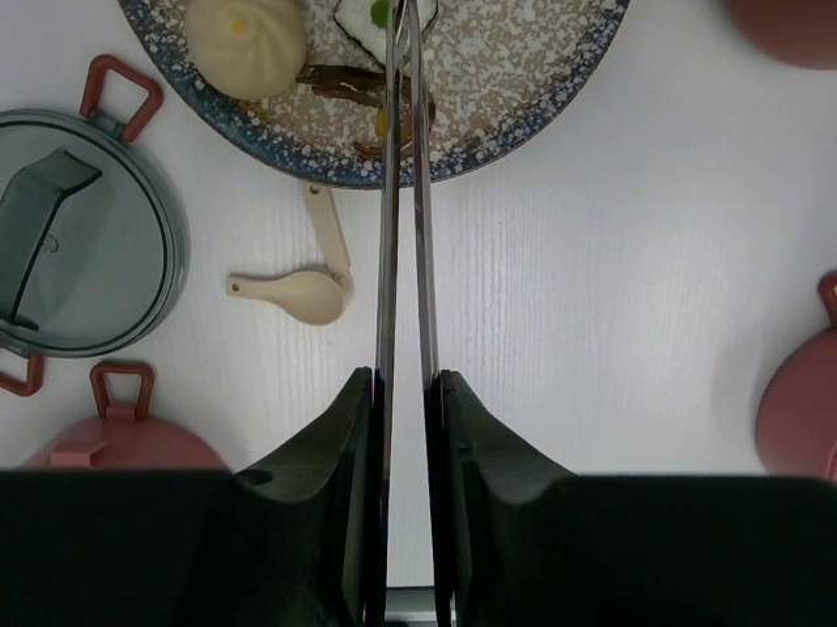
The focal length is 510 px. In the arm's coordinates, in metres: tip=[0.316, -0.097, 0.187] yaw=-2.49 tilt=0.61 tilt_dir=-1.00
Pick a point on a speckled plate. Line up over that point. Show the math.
Speckled plate: pixel (510, 62)
Where the gripper would land: (402, 277)
Offset right in the picture: about 0.060 m
Offset up in the picture: about 0.124 m
Picture right, in the arm's axes = (cos(yaw), sin(yaw)) = (cos(-2.49), sin(-2.49)) = (-0.795, -0.606)
Picture up, in the arm's axes = (-sin(yaw), cos(yaw)) = (0.606, -0.795)
Move = offset right * picture right + offset up * picture up = 0.060 * (-0.795, -0.606) + 0.124 * (0.606, -0.795) = (0.027, -0.135) m
Goal = tip + move = (0.316, -0.097) + (0.027, -0.135) = (0.343, -0.232) m
Length of the move = sqrt(0.027^2 + (-0.135)^2) = 0.138 m
Lined up to begin with (within 0.02 m)? 0.138 >= 0.02, so no
